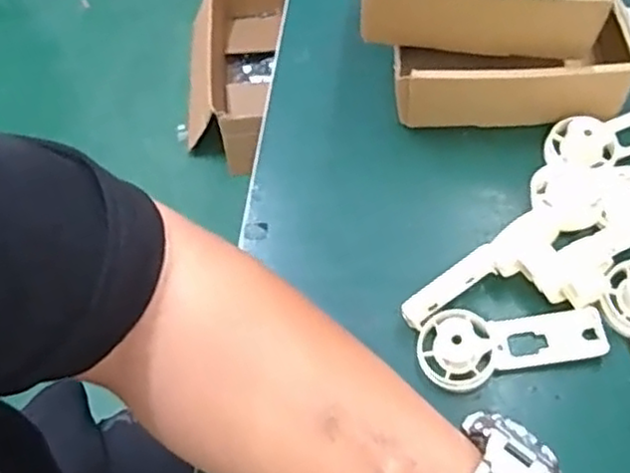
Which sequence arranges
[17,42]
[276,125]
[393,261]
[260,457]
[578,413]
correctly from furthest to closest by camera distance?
[17,42] > [276,125] > [393,261] > [578,413] > [260,457]

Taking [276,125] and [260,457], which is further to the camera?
[276,125]

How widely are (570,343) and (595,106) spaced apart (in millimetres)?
141

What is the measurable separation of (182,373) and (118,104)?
124.1 centimetres

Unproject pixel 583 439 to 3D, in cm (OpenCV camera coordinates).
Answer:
(13.1, 9.9, 34.6)

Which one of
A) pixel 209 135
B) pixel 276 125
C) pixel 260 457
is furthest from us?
pixel 209 135

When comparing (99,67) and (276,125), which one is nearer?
(276,125)

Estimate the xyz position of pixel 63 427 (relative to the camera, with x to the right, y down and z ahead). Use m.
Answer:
(-0.184, 0.139, 0.527)

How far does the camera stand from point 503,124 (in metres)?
0.424

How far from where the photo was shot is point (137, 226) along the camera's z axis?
312mm

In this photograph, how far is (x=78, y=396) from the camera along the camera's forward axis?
1.812ft

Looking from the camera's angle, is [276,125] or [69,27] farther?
[69,27]

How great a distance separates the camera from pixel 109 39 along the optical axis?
4.823 feet

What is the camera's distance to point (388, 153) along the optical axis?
434mm

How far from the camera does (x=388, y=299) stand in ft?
1.288

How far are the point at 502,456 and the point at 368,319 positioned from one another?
0.370 ft

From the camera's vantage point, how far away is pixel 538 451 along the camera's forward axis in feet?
0.985

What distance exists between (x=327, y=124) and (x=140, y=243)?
18.0 cm

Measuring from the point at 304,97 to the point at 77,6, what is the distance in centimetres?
121.0

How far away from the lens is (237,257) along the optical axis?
1.152ft

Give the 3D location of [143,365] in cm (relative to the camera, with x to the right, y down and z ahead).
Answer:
(-7.7, 5.8, 32.1)

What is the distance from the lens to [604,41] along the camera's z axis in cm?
37.9

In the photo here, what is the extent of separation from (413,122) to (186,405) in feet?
0.714
